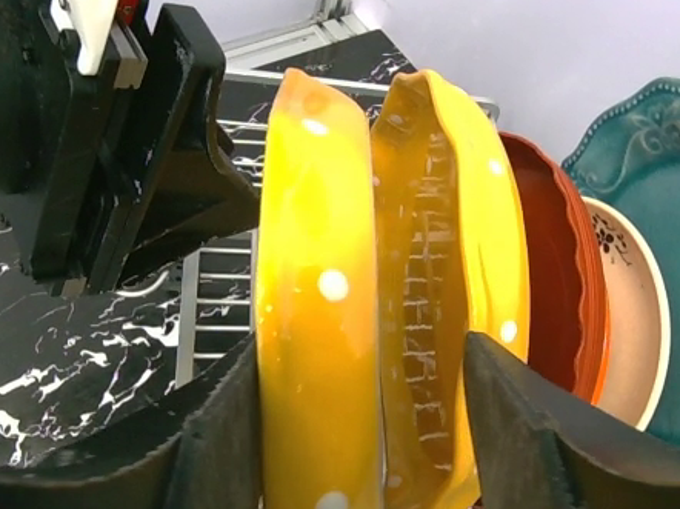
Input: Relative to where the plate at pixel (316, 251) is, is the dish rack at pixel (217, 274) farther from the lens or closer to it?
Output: farther
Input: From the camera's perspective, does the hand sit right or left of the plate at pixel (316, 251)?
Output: right
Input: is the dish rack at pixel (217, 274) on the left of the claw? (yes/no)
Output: yes
